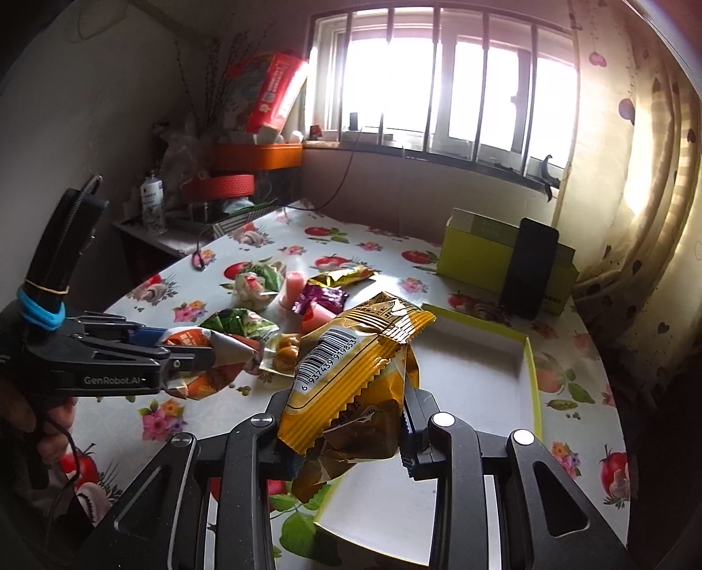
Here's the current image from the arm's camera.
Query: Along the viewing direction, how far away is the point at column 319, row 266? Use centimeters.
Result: 47.9 cm
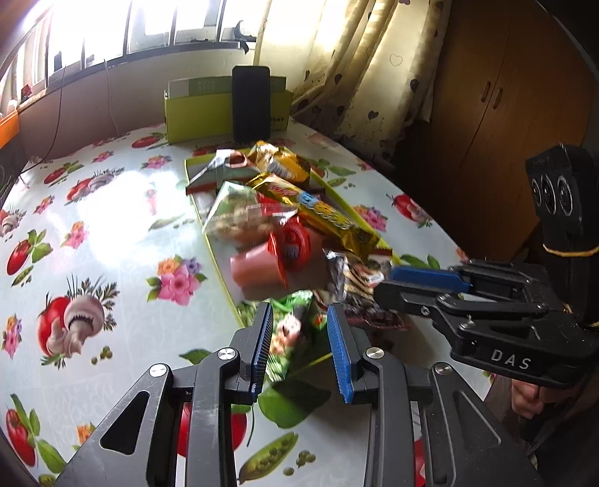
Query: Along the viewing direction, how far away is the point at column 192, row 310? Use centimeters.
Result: 17.3 cm
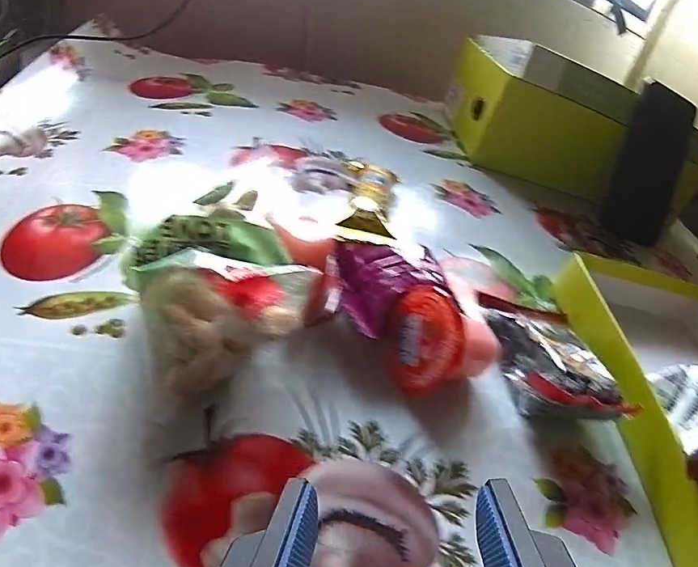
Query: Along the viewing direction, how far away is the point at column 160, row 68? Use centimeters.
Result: 47.3 cm
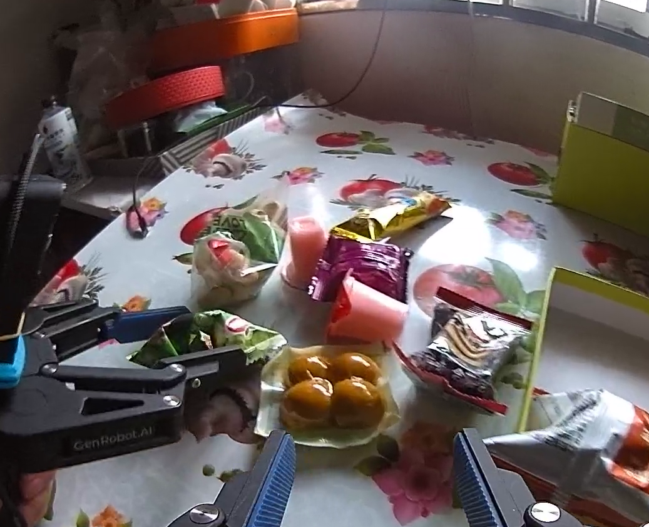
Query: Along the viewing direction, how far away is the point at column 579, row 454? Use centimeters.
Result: 10.1 cm
